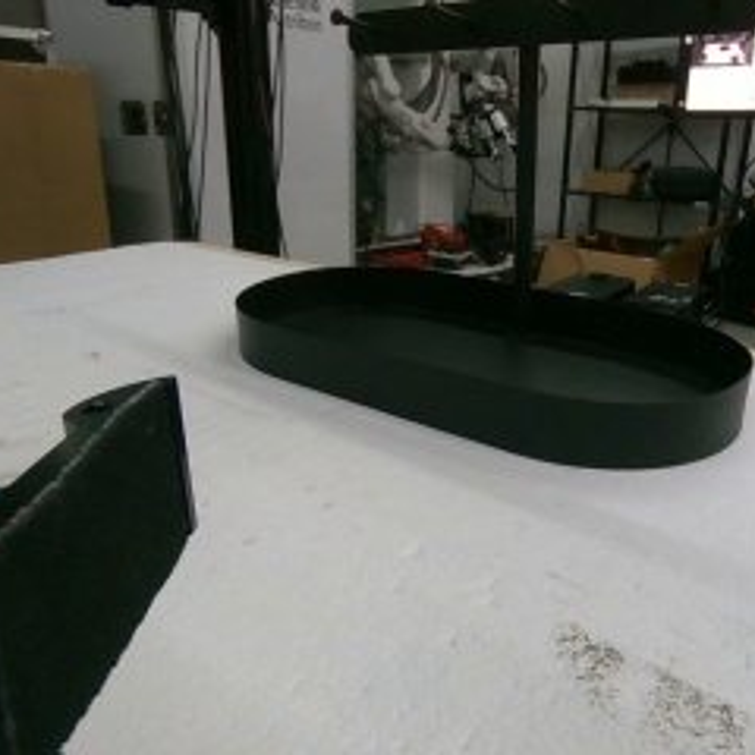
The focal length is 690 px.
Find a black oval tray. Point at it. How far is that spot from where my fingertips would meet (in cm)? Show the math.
Where the fingertips would meet: pixel (484, 416), depth: about 11.2 cm
Black oval tray: pixel (608, 385), depth: about 36.6 cm
Forward = object depth - fingertip depth = 36.6 - 11.2 = 25.4 cm
Right of the fingertips: about 8.7 cm
Down from the fingertips: about -0.2 cm
Total distance = sqrt(forward^2 + right^2 + down^2) = sqrt(25.4^2 + 8.7^2 + (-0.2)^2) = 26.8 cm
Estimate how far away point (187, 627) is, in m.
0.190
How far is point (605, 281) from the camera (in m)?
1.939
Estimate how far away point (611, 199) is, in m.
3.293
